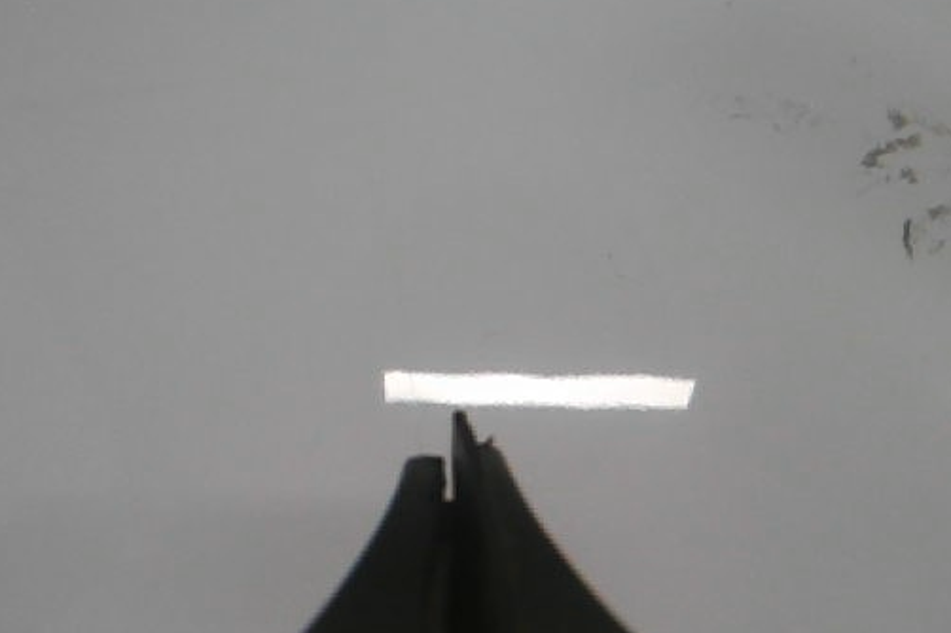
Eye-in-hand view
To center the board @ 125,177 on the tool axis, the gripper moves 126 millimeters to the left and 23 millimeters down.
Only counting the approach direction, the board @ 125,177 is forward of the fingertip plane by 251 millimeters.
